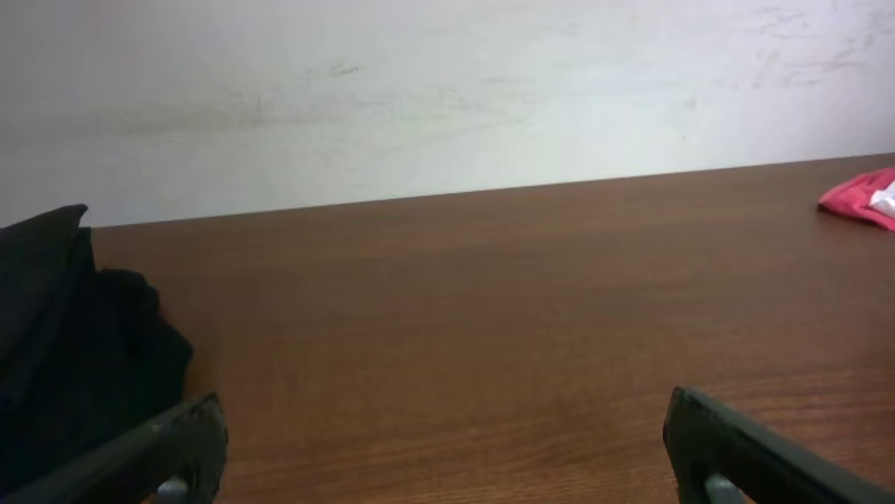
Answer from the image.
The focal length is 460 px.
the cloth at (94, 356) left/right of gripper:
left
fingertip plane to the cloth at (94, 356) (m):
0.166
